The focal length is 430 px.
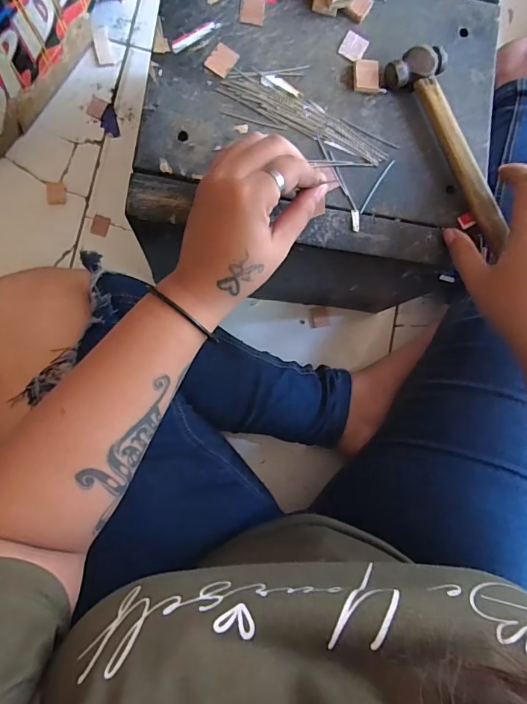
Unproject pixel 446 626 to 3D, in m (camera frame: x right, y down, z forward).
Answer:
(0.079, 0.119, 0.185)

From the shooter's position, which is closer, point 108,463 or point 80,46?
point 108,463

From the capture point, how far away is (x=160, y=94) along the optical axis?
320 millimetres

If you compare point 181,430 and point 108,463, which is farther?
point 181,430

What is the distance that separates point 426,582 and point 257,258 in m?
0.202

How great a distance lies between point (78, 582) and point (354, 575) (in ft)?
0.561

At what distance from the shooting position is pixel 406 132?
34.6cm

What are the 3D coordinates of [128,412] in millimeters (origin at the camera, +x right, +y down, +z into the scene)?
(-84, 38, 265)

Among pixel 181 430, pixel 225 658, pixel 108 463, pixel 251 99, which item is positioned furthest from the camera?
pixel 181 430

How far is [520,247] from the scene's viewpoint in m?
0.279

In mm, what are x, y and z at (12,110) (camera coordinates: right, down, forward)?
(-273, -263, 464)

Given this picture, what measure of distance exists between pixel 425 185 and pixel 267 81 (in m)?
0.149

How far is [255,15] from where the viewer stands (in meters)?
0.335

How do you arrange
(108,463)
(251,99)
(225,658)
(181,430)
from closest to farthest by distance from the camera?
1. (225,658)
2. (108,463)
3. (251,99)
4. (181,430)

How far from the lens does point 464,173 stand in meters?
0.333

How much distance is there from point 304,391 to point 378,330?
0.504 ft

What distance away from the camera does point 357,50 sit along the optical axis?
1.132 ft

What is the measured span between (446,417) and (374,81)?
291 mm

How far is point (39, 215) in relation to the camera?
50.1cm

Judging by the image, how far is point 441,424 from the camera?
15.44 inches

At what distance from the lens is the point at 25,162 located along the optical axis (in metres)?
0.507

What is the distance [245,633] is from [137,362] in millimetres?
157
